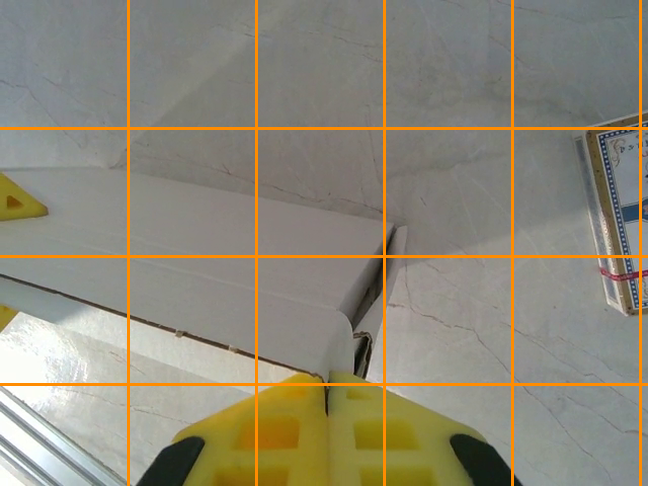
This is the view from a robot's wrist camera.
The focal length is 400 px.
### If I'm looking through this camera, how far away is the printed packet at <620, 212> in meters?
Roughly 0.175 meters

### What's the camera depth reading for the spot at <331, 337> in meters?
Roughly 0.095 meters

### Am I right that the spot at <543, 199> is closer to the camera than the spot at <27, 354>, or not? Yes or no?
Yes

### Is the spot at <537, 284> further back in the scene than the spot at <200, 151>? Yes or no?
No

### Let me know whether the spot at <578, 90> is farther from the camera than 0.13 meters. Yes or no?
Yes

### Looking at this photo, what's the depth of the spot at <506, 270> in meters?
Roughly 0.209 meters

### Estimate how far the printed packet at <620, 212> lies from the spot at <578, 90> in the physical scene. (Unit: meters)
Roughly 0.061 meters

